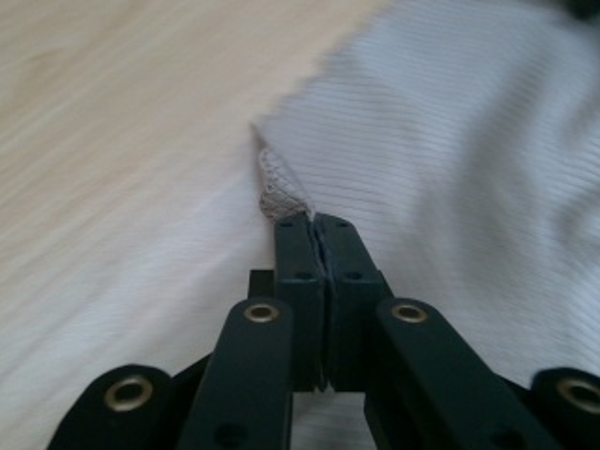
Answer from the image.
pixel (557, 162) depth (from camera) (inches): 5
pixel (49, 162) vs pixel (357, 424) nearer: pixel (357, 424)
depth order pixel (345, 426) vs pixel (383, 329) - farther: pixel (345, 426)
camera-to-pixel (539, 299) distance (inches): 5
